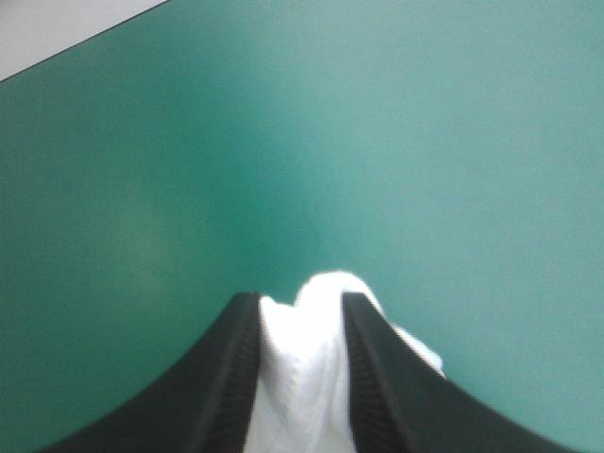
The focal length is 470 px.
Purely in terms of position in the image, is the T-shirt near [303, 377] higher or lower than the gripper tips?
The T-shirt near [303, 377] is lower in the image.
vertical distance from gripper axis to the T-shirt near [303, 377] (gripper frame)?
Approximately 0.010 metres down.
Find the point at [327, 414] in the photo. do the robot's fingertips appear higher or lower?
In the photo, the robot's fingertips appear higher than the point at [327, 414].
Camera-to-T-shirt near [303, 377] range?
It's about 0.116 metres away.
